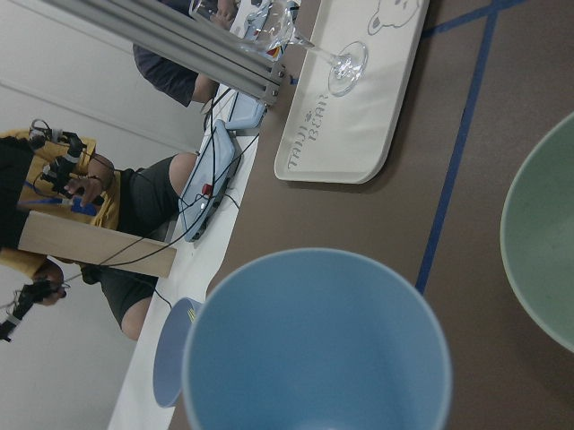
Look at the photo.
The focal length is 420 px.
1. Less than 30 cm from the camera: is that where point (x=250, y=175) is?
No
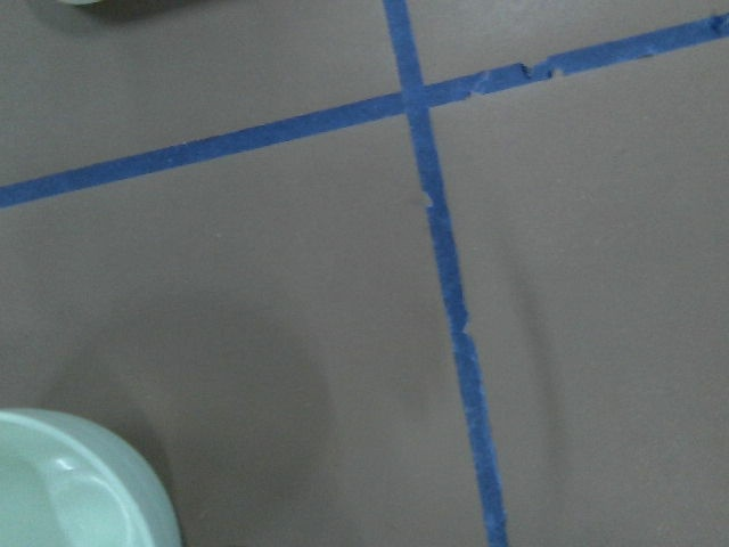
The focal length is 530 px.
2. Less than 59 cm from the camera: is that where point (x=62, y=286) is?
Yes
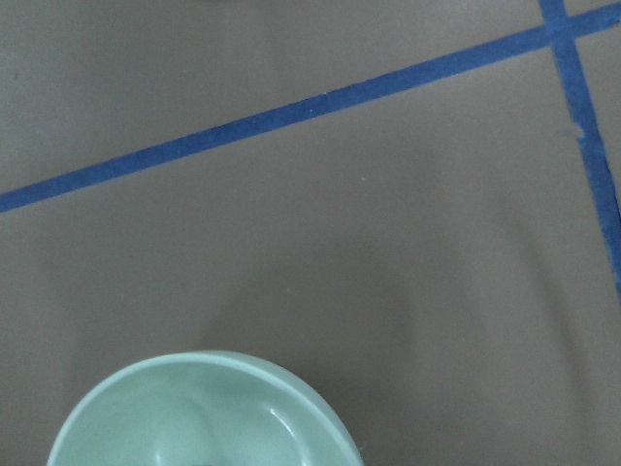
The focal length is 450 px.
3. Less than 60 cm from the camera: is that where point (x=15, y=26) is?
Yes
